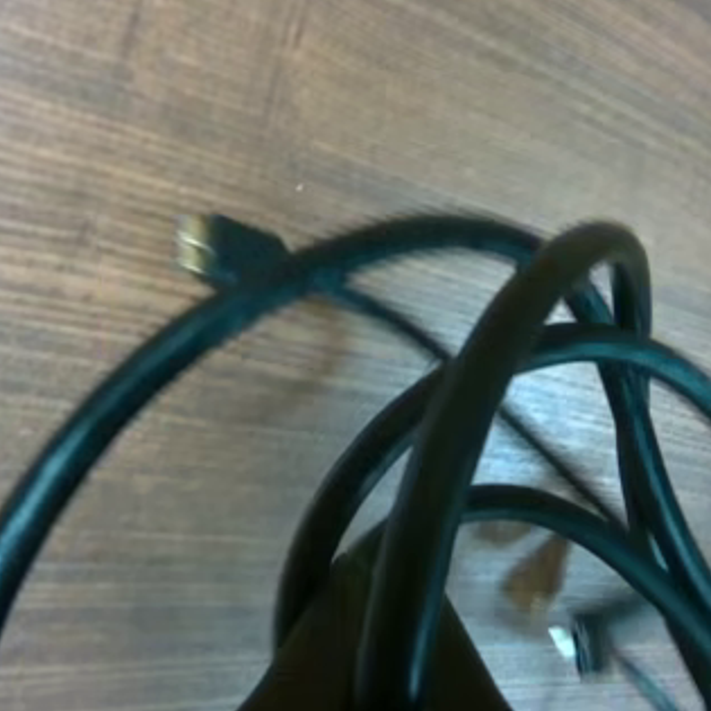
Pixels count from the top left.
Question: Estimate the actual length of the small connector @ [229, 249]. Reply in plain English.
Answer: Looks like 1.1in.

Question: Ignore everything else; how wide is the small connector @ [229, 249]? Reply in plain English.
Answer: 0.6in or so.

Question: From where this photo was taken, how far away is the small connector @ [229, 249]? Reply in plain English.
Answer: Around 7.3in.

